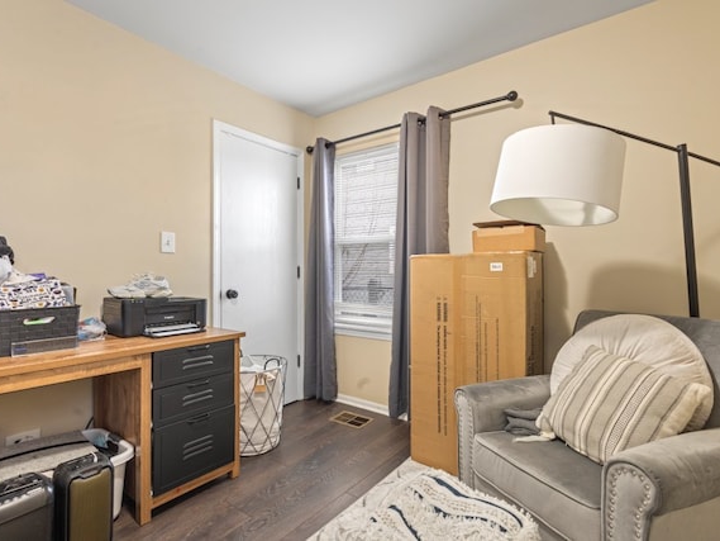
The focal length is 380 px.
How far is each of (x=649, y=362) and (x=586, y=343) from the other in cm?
27

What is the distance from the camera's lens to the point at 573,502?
114 cm

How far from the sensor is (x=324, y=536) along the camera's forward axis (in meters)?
1.42

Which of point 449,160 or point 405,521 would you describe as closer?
point 405,521

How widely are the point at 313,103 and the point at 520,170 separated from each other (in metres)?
2.38

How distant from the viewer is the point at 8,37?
1.80 metres

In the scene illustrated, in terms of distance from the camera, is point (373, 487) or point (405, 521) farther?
point (373, 487)

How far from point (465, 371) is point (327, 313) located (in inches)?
53.6

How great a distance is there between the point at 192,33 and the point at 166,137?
2.01ft

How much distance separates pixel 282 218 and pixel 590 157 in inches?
95.1

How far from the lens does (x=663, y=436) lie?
1.21 metres

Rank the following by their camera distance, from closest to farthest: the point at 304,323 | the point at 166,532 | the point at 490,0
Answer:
the point at 166,532 → the point at 490,0 → the point at 304,323

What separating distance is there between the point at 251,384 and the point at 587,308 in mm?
1975

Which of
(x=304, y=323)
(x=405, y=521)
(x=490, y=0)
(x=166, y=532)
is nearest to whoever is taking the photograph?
(x=405, y=521)

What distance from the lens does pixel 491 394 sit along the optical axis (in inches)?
63.7

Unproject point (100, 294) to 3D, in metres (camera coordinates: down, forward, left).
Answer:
(0.13, 2.08, 1.39)

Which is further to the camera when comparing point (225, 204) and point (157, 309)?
point (225, 204)

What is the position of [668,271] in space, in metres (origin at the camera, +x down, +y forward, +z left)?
(0.01, 1.89, -1.56)

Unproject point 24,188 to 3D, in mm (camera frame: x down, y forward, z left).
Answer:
(-392, 1847, 1596)

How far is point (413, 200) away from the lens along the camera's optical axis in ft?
8.64

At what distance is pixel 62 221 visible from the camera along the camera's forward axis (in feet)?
6.44

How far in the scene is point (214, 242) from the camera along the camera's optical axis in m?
2.64

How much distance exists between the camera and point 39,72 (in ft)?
6.20
